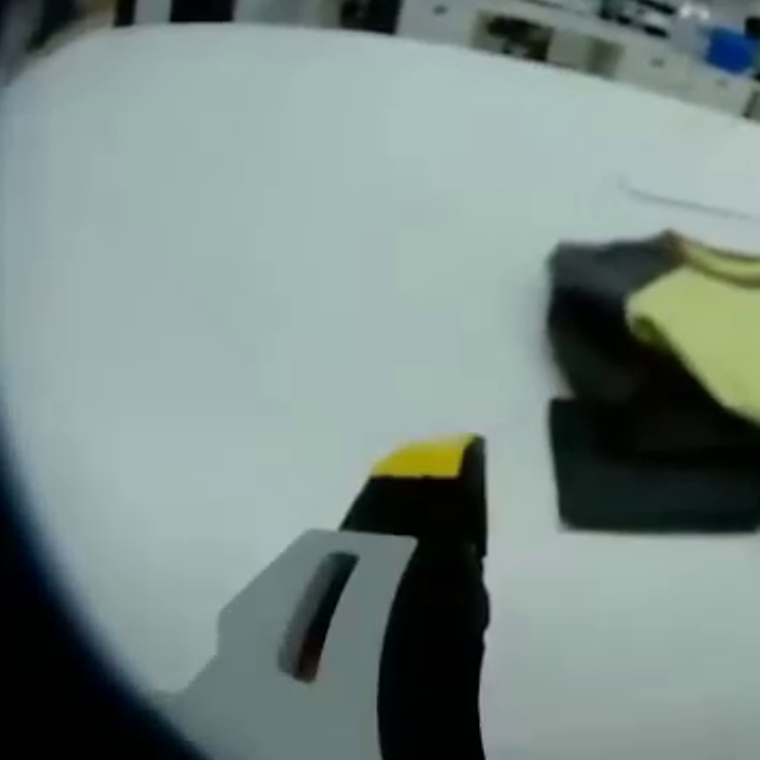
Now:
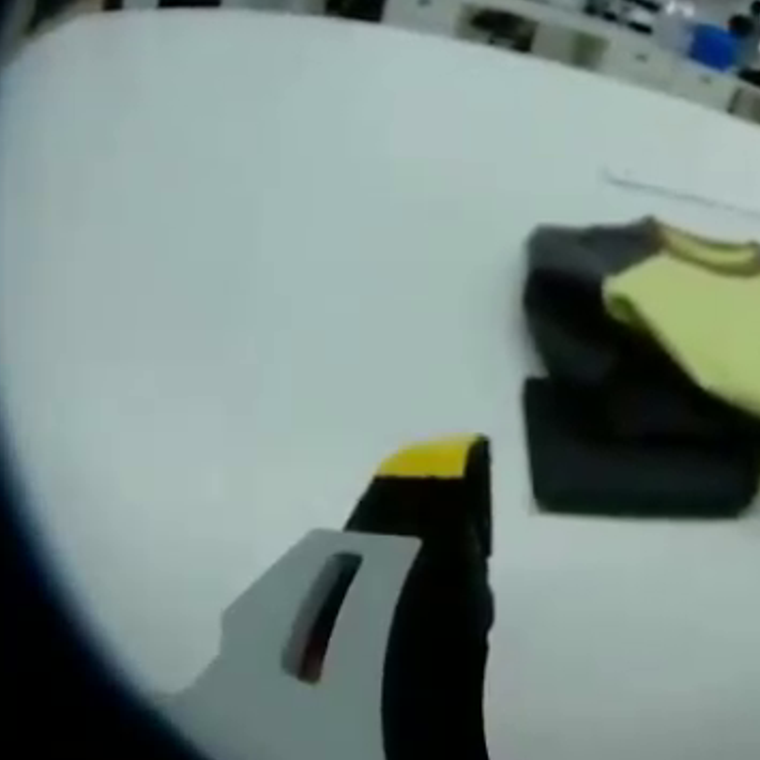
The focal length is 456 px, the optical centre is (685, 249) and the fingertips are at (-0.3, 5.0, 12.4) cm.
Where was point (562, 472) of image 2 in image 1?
[587, 490]
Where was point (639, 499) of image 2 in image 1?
[660, 515]
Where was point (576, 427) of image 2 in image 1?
[600, 445]
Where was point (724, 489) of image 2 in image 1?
[744, 503]
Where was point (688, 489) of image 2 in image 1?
[708, 504]
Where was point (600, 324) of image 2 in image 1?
[625, 345]
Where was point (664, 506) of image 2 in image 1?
[685, 521]
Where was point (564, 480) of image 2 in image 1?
[588, 498]
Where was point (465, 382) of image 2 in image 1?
[484, 398]
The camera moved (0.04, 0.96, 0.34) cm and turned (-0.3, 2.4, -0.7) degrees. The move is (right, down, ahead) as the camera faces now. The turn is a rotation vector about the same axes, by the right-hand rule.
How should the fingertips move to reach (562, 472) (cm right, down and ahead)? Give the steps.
Same point in image 1: (587, 490)
Lens distortion: too large to triangulate
Depth by eye ≈ 16.7 cm
Right of the camera ≈ -5.1 cm
Down from the camera ≈ 9.2 cm
Offset = (right, down, depth) - fingertips = (-5.1, 9.2, 16.7) - (-0.3, 5.0, 12.4) = (-4.8, 4.2, 4.3) cm
Between the fingers? no
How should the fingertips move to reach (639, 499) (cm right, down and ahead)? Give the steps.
Same point in image 1: (660, 515)
Lens distortion: too large to triangulate
Depth by eye ≈ 17.2 cm
Right of the camera ≈ -2.0 cm
Down from the camera ≈ 10.6 cm
Offset = (right, down, depth) - fingertips = (-2.0, 10.6, 17.2) - (-0.3, 5.0, 12.4) = (-1.7, 5.6, 4.8) cm
Between the fingers? no
